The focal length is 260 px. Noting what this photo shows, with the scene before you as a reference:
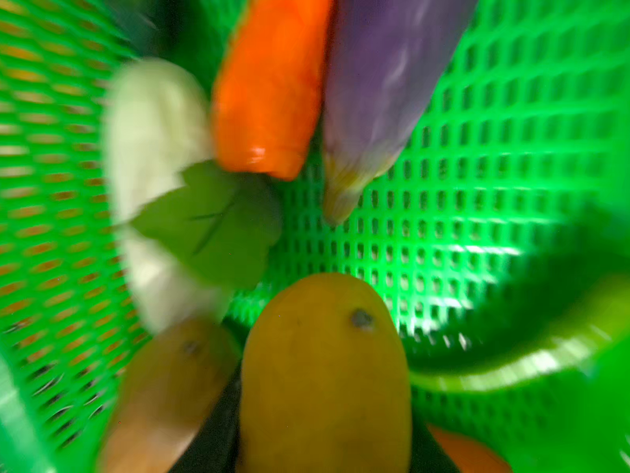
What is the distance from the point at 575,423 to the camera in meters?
0.112

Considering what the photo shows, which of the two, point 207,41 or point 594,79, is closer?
point 594,79

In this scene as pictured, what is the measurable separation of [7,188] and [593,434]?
23.9 cm

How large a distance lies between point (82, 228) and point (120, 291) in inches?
1.38

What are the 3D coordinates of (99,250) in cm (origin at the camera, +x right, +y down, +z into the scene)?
(-10.4, 0.6, 12.7)

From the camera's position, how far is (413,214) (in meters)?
0.114

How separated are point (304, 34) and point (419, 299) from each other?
111 mm

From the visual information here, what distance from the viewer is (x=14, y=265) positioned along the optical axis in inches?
4.06

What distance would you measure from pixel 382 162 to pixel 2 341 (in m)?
0.158

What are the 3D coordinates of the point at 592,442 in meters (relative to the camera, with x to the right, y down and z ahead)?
(0.108, 0.074, 0.107)

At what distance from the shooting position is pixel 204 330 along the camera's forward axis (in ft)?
0.364

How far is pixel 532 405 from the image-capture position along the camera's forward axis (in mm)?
120

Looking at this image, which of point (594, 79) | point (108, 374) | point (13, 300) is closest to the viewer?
point (594, 79)

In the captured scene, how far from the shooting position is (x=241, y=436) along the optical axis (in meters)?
0.063

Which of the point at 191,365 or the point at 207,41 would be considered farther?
the point at 207,41

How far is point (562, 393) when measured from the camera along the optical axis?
0.370 ft

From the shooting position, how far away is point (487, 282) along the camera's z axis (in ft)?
0.366

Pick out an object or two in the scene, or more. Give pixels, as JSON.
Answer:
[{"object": "yellow-brown potato", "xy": [325, 368]}]
